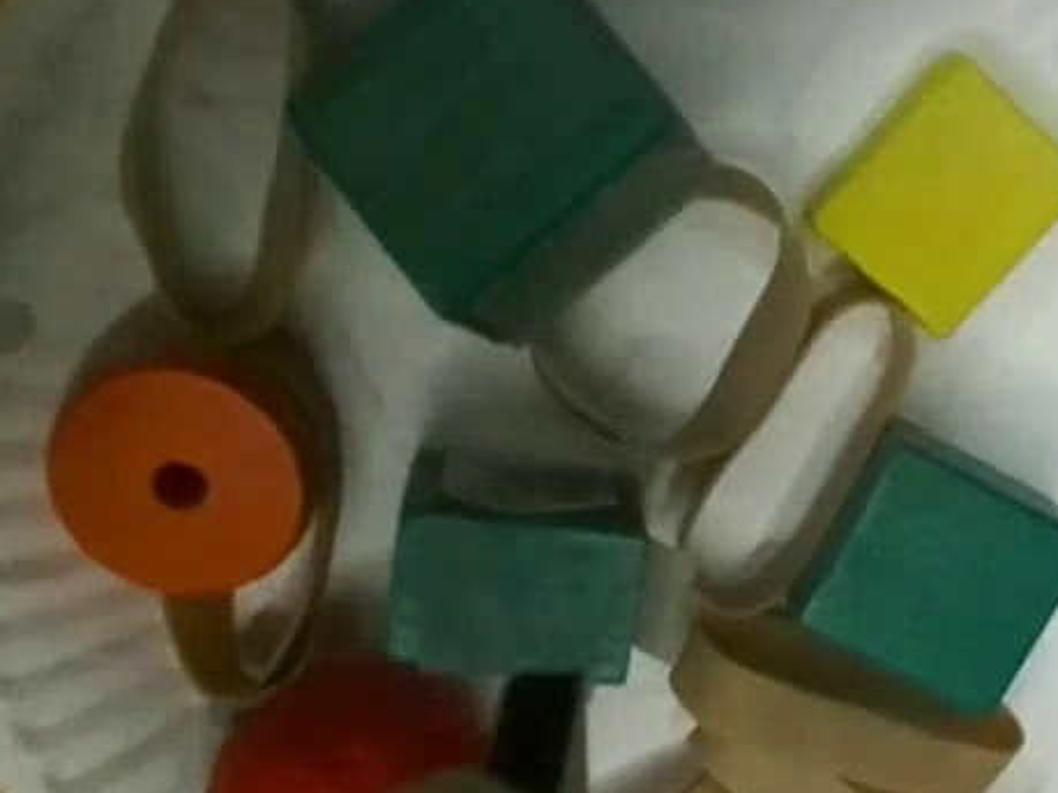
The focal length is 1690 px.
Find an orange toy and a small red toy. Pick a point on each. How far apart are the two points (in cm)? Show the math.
Orange toy: pixel (171, 459), depth ≈ 23.2 cm
Small red toy: pixel (365, 724), depth ≈ 23.6 cm
Offset in the image plane ≈ 4.5 cm
Depth offset = 23.6 − 23.2 = 0.4 cm
Distance = √(offset in the image plane² + depth offset²) = √(4.5² + 0.4²) = 4.5 cm
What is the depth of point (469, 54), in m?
0.217
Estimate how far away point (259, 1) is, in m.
0.229
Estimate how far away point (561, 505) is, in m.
0.233
